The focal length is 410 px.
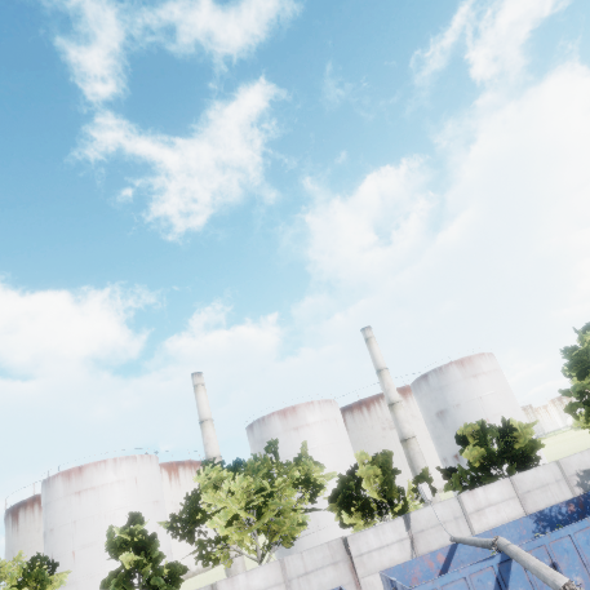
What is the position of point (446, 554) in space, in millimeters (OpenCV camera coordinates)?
(6267, 10824, 15841)

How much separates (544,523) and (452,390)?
3870cm

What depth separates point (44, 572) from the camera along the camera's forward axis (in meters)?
20.6

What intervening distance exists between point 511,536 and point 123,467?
44502 mm

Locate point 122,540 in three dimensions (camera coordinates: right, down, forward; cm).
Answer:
(-970, 1399, 2287)

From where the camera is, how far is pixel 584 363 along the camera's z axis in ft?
74.7

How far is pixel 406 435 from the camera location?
4994 centimetres

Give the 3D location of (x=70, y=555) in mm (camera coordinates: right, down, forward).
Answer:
(-23501, 27732, 42855)

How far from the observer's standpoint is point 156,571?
22.4m

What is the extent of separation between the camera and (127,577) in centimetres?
2132

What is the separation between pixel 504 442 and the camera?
24371mm

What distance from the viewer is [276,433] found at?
1962 inches

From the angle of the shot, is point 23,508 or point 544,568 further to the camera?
point 23,508

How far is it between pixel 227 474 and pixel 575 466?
18674mm

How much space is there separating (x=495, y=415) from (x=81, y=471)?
50352mm

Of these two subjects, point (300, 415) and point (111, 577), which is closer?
point (111, 577)

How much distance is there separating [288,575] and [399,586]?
271 inches

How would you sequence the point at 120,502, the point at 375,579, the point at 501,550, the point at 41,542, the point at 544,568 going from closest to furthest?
the point at 544,568 < the point at 501,550 < the point at 375,579 < the point at 120,502 < the point at 41,542

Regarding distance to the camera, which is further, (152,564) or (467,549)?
(152,564)

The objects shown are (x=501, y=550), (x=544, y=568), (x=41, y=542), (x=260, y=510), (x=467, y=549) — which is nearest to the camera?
(x=544, y=568)

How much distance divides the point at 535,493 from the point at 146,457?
148 feet

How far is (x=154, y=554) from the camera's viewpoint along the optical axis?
2299cm

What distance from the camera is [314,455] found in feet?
158
